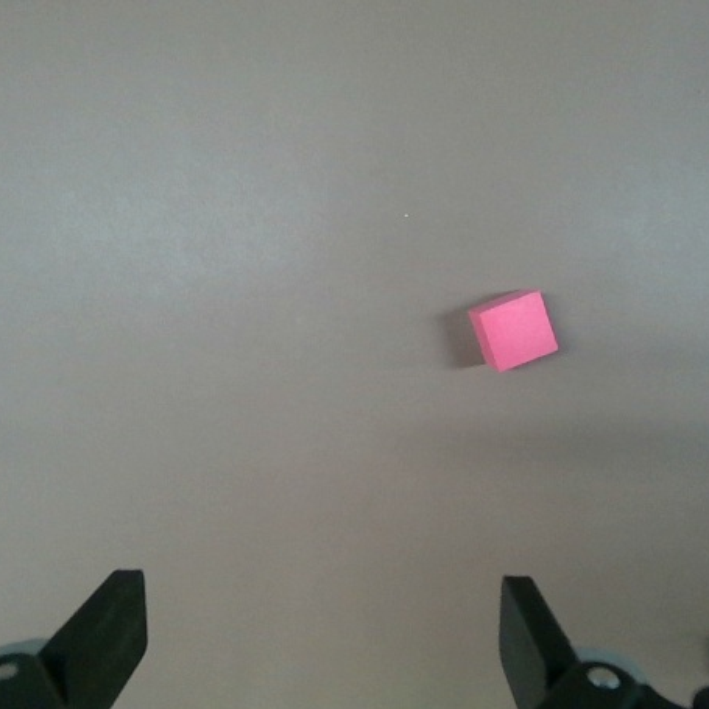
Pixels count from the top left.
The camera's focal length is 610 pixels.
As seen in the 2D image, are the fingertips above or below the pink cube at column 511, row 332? below
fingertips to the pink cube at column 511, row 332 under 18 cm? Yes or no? no
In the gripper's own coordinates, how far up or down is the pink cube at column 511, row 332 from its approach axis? up: 7.2 cm
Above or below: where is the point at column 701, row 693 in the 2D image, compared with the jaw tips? below
